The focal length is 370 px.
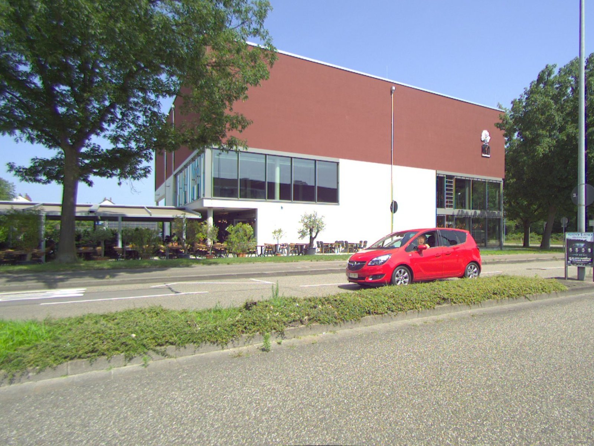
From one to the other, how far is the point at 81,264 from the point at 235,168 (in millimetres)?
12766

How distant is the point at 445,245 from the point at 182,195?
2594cm

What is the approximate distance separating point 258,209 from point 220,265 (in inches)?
454

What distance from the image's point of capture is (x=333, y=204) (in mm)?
28878

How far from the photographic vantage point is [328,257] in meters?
18.7

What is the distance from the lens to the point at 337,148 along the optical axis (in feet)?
95.8

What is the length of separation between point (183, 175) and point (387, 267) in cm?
2567

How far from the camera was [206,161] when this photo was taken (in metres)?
24.7

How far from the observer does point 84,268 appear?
46.0ft

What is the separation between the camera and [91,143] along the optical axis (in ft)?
49.9

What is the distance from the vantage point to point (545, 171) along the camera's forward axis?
94.7ft

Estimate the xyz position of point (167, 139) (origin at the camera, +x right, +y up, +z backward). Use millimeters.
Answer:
(-5429, 3403, -15948)

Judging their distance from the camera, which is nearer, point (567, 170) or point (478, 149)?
point (567, 170)

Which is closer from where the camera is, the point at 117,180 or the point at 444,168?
the point at 117,180

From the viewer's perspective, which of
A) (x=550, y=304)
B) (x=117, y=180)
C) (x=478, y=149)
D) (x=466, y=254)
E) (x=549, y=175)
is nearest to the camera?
(x=550, y=304)

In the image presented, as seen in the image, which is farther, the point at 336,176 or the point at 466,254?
the point at 336,176

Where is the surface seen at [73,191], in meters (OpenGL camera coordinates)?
(-8.80, 1.20, -15.19)

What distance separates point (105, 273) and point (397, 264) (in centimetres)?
919

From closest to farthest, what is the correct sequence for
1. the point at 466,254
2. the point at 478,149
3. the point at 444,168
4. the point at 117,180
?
the point at 466,254 < the point at 117,180 < the point at 444,168 < the point at 478,149

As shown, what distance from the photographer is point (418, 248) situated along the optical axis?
936 cm

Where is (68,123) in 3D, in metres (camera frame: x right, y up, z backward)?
(-8.25, 3.48, -13.95)

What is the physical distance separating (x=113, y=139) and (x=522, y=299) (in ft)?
53.4

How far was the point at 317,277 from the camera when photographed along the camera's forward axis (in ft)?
39.4
